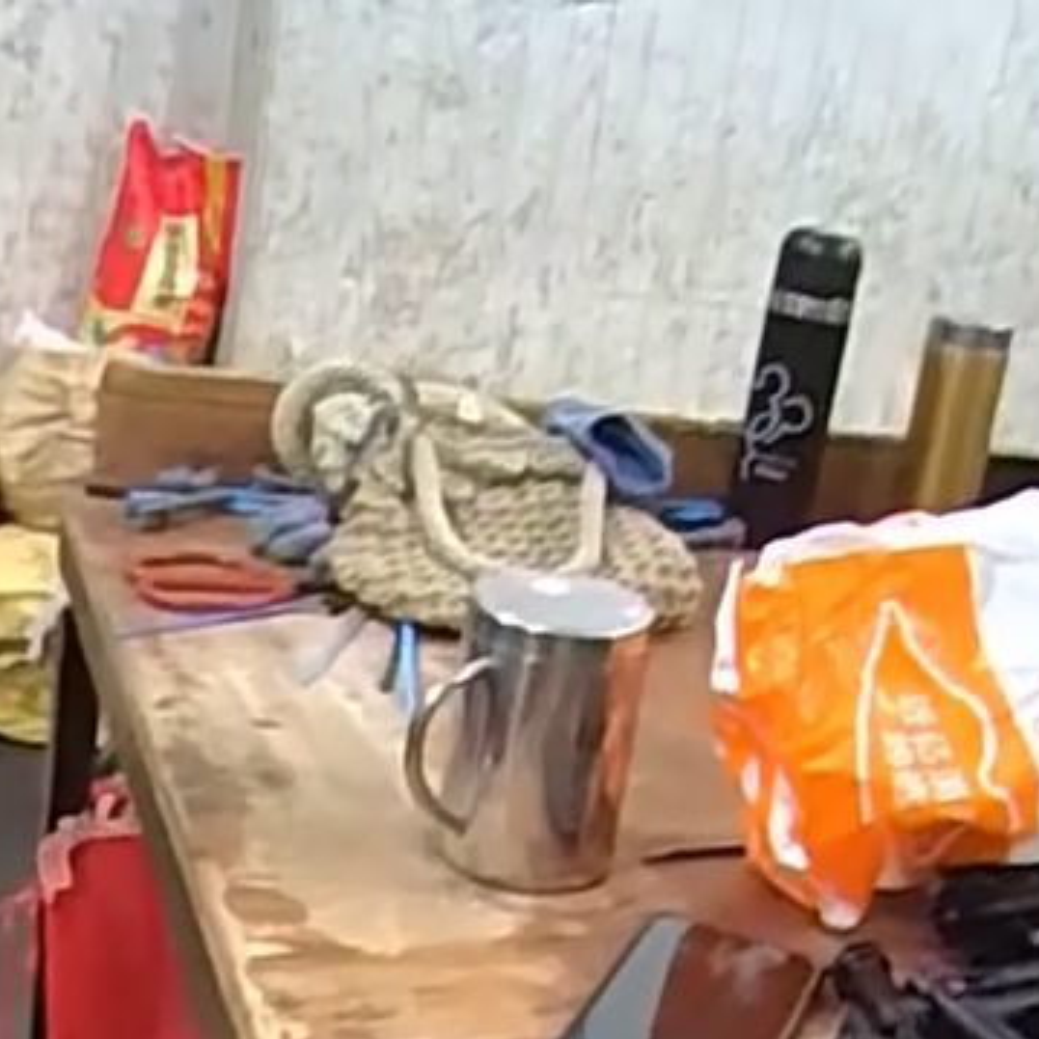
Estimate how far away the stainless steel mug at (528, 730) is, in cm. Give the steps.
Edges: (551, 571), (495, 888)
Actual size: about 13.8 cm
Size in the image = sqrt((551 - 495)^2 + (888 - 571)^2) = 322 px
Focal length: about 1780 px
Depth = focal length * actual size / size in the image = 1780 * 13.8 / 322 = 76.3 cm
